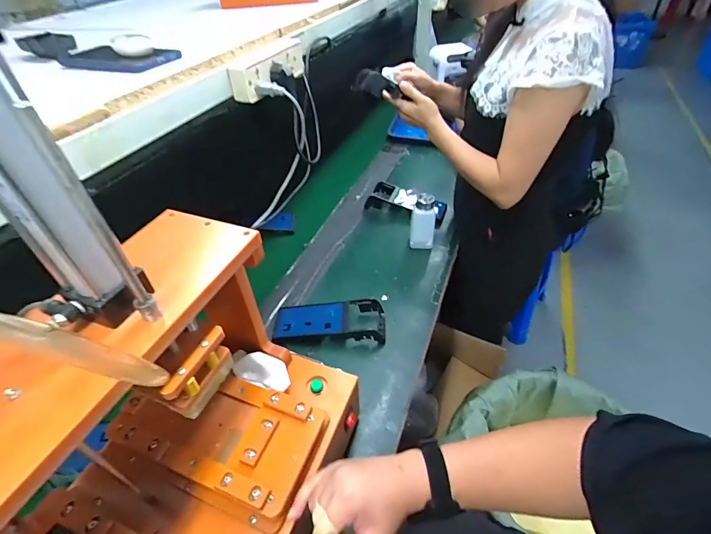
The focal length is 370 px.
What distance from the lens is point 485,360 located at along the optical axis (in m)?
1.158

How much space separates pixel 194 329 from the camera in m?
0.359

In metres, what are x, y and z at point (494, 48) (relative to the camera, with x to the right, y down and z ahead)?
(0.272, -0.428, 0.733)

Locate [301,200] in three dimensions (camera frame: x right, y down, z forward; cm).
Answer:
(-20.1, -24.9, 139.4)

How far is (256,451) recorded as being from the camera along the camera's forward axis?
16.32 inches

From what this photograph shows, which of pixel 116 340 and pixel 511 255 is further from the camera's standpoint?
pixel 511 255

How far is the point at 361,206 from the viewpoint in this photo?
3.453 ft

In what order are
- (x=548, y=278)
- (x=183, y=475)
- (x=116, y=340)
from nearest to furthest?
(x=116, y=340), (x=183, y=475), (x=548, y=278)

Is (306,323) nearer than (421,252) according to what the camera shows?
Yes

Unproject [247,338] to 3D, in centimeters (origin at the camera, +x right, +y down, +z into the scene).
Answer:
(-15.7, 10.3, 54.4)

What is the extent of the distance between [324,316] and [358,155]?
1010 mm

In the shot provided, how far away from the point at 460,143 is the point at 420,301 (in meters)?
0.327

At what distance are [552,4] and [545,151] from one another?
9.02 inches

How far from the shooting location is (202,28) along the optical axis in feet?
2.890

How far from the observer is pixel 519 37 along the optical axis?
25.87 inches

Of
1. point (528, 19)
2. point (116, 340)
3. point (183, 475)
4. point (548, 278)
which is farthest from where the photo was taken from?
point (548, 278)

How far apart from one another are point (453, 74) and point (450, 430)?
4.131 feet

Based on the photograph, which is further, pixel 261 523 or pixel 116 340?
pixel 261 523

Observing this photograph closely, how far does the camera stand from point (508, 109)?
0.666m

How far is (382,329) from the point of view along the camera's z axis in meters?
0.732

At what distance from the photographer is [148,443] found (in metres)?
0.425

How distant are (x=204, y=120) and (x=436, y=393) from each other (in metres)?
1.459

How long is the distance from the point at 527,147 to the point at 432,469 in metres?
0.551
